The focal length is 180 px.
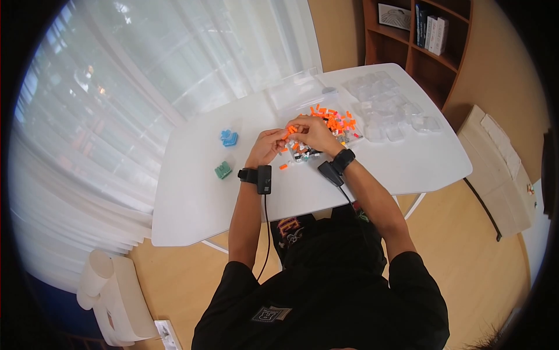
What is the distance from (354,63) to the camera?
4.052 ft

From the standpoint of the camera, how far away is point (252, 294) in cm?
29.6

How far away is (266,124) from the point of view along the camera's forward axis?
0.619 m

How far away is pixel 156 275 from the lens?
1.176 metres

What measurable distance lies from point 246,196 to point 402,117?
21.03 inches

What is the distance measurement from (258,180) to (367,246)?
0.358m

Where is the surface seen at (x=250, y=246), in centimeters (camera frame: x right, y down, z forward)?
(-8.0, 17.9, 41.0)

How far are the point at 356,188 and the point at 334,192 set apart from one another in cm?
7.1

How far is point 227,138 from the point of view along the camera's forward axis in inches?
23.65

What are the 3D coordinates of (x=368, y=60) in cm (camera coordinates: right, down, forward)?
(74.4, -97.3, 118.0)

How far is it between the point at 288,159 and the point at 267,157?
0.076 meters

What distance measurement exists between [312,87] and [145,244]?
6.545ft

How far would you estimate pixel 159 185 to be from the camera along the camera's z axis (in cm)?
62.4

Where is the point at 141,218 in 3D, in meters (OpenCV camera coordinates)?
(-1.593, 0.508, 1.498)

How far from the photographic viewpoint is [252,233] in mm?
422

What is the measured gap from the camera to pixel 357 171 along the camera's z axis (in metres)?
0.381

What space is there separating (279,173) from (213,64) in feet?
6.688

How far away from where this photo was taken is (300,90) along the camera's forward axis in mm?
673
